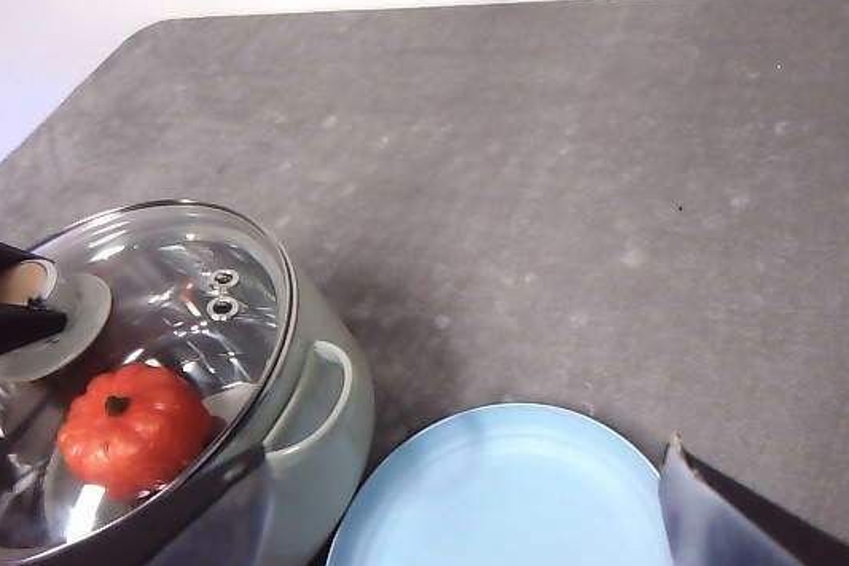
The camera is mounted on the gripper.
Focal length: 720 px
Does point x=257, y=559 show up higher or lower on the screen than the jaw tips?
lower
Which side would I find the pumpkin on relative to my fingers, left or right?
left
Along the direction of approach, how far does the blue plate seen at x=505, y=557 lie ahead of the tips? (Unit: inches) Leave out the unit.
8.4
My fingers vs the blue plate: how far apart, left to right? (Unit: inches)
right by 0.9
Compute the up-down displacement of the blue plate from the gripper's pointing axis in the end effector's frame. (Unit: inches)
down by 7.7
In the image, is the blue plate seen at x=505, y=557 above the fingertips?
no
